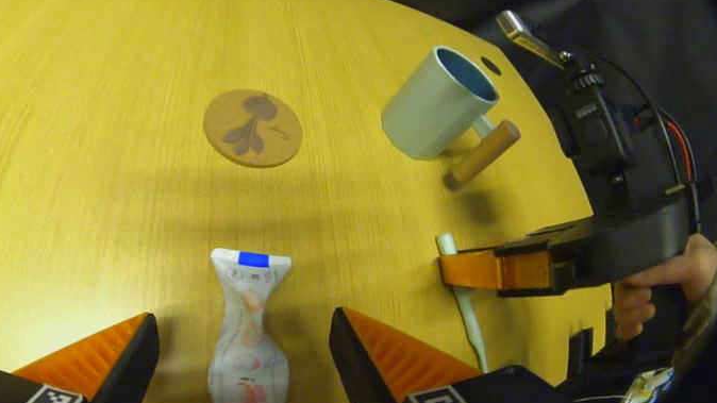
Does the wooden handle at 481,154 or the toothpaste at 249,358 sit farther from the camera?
wooden handle
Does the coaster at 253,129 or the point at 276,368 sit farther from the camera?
coaster at 253,129
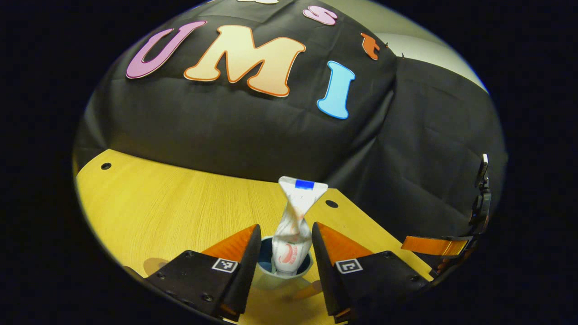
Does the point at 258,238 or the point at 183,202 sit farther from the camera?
point at 183,202
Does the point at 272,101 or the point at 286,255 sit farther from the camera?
point at 272,101
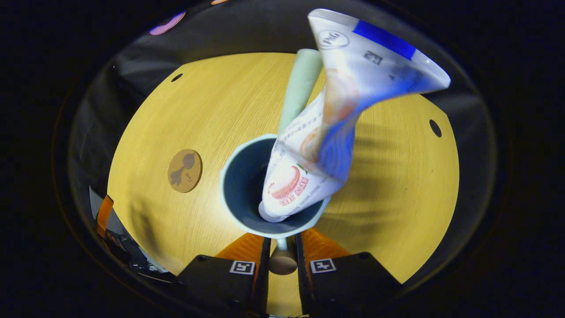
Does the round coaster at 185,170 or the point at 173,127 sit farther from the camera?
point at 173,127
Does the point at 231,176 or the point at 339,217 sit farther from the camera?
point at 339,217
